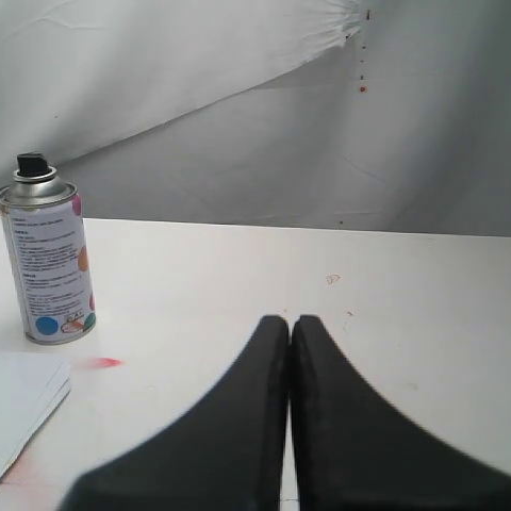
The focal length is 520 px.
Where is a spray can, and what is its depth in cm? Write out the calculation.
Location: (47, 259)
Edge pixels: (32, 152), (59, 344)
Apparent span = sqrt((59 - 32)^2 + (344 - 152)^2) = 194 px
Real span: about 16.7 cm
Depth = focal length * real span / apparent span = 520 * 16.7 / 194 = 44.8 cm
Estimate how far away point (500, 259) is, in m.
0.650
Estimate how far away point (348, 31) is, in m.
0.869
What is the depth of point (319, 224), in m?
1.025
